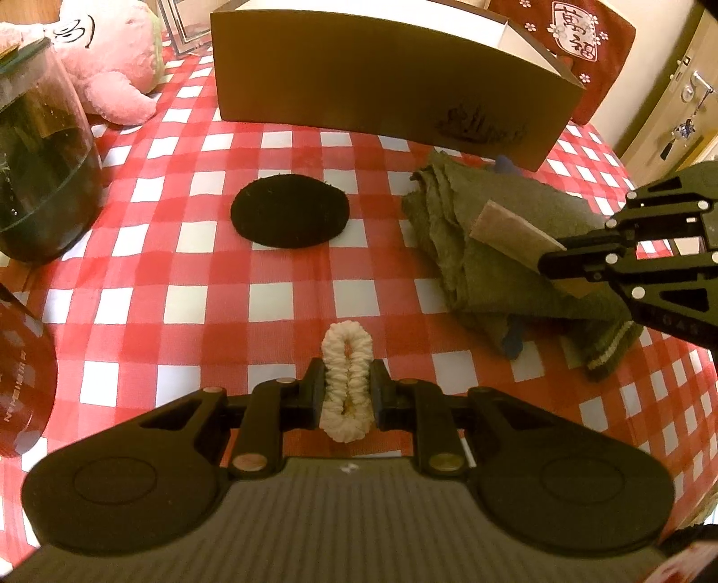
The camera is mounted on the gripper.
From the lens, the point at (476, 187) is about 0.218 m away.
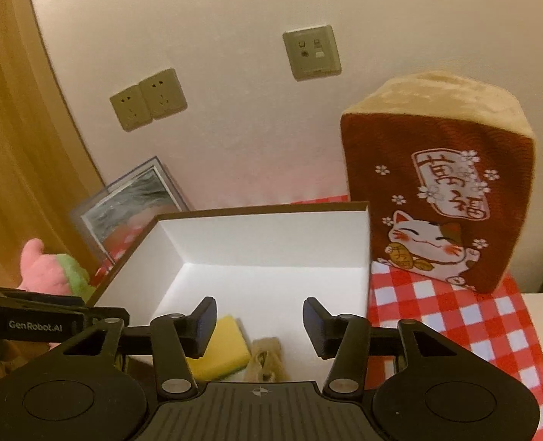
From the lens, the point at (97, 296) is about 0.329 m away.
